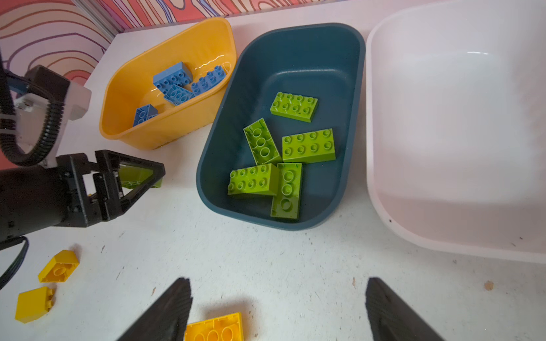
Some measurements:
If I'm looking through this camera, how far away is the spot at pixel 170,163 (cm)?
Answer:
36.3 cm
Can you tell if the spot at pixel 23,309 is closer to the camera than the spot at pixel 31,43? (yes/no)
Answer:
yes
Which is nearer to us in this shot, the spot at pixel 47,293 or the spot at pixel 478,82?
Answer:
the spot at pixel 478,82
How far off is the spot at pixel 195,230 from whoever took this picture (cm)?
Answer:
30.3 cm
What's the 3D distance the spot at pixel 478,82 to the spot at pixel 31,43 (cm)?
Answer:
86.0 cm
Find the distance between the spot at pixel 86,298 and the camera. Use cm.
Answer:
31.9 cm
